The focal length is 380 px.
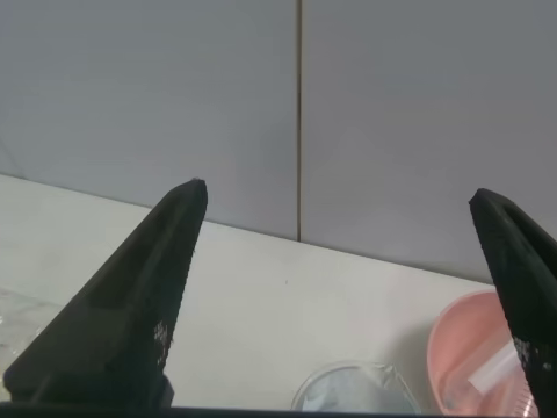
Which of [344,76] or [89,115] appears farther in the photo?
[89,115]

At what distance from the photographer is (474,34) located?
0.240 metres

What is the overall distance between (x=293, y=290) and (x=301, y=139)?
0.158 meters

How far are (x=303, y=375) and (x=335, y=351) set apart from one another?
0.038m

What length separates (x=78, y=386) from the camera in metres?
0.065

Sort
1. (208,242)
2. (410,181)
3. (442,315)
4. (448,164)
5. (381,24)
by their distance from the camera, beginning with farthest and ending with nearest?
(208,242)
(410,181)
(448,164)
(442,315)
(381,24)

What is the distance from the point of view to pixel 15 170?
1.764 feet

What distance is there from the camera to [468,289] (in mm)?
385

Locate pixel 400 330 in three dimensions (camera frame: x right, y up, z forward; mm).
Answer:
(119, -118, 356)

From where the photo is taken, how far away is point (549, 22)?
0.727 feet

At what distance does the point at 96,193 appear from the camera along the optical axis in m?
0.513

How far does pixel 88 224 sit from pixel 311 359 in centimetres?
32.2

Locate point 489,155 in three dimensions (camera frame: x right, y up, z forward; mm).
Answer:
(171, 44, 293)

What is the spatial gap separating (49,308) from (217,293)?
16.4 cm

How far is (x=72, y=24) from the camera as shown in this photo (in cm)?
34.5

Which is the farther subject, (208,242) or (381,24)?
(208,242)

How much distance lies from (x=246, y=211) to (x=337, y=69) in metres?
0.206

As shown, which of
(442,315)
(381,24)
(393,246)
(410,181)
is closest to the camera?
(381,24)

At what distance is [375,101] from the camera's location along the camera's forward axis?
0.296m

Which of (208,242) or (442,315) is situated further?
(208,242)

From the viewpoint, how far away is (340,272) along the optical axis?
41.0 centimetres

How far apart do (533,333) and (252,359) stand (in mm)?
296

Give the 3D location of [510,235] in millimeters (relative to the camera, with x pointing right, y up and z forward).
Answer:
(62, -7, 96)
